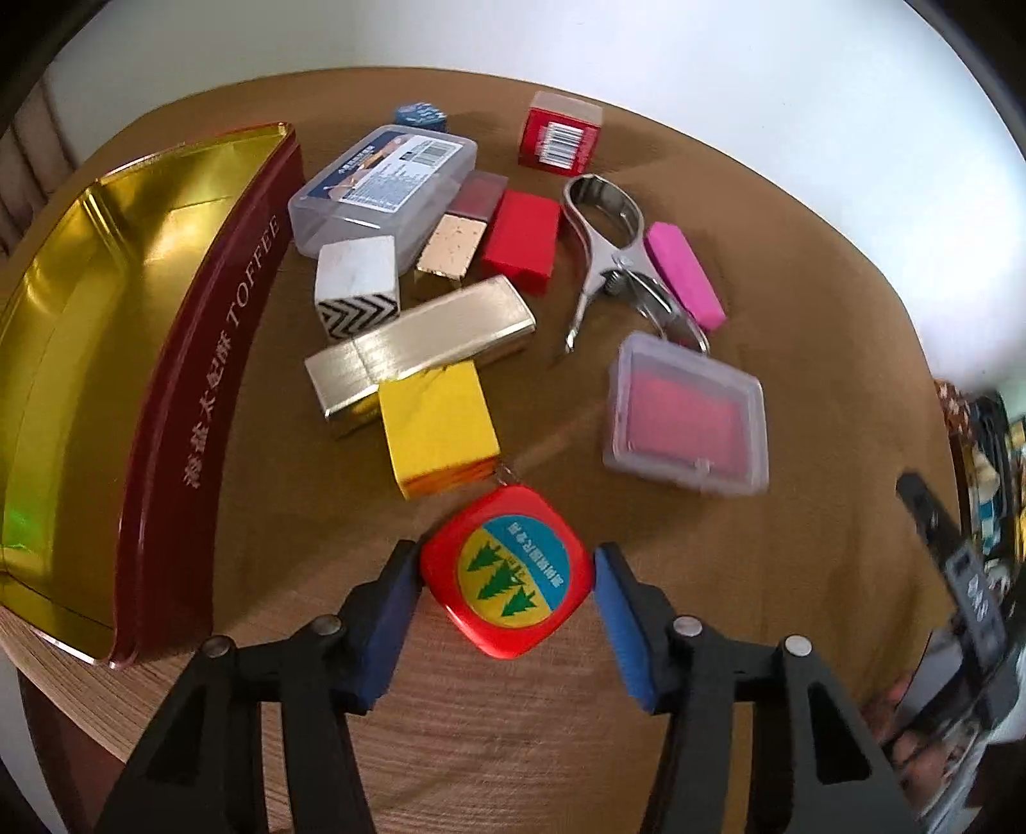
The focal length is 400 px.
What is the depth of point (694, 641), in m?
0.068
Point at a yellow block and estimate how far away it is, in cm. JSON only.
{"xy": [440, 432], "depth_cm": 12.0}
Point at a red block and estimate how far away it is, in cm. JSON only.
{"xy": [521, 244], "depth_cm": 17.3}
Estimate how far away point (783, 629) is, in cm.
14.9
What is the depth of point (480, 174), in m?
0.180
